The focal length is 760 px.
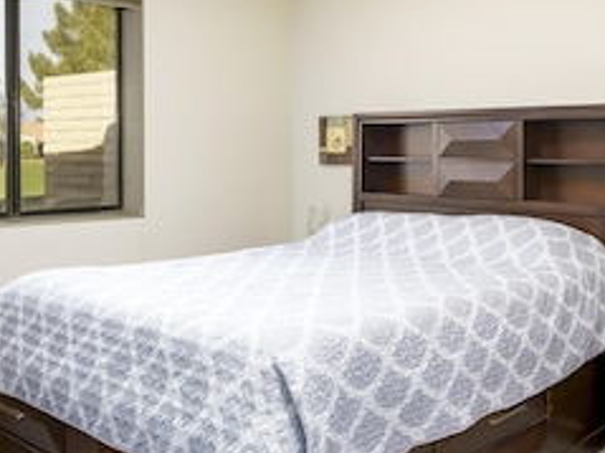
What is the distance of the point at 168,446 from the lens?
6.40 ft

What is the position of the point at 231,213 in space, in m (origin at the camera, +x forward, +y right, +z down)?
(4.57, -0.40, -0.09)

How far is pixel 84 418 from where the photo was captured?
7.29 feet

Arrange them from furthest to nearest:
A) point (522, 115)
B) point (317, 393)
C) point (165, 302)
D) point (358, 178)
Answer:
point (358, 178), point (522, 115), point (165, 302), point (317, 393)

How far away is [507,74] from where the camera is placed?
3709mm

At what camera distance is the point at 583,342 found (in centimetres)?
286

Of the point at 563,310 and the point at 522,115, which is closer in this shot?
the point at 563,310

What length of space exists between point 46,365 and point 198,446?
0.72 m

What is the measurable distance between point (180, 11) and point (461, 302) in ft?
8.43

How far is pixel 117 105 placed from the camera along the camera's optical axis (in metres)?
4.24

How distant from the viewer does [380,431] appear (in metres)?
2.01

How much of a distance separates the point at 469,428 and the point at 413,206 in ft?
5.66

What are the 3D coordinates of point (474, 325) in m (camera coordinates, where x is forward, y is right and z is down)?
(2.37, 0.54, 0.30)

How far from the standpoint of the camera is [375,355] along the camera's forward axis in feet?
6.66

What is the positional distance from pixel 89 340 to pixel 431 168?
7.26ft

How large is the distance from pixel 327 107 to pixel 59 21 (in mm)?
1579

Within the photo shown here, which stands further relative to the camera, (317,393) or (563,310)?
(563,310)

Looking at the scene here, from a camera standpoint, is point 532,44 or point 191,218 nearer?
point 532,44

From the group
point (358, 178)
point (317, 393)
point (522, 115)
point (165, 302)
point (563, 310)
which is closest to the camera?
point (317, 393)

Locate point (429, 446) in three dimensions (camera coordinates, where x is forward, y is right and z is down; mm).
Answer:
(2250, 376, 630)

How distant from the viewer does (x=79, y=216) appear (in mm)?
4054

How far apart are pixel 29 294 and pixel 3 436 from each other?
1.62 ft

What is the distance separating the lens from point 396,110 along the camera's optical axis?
167 inches
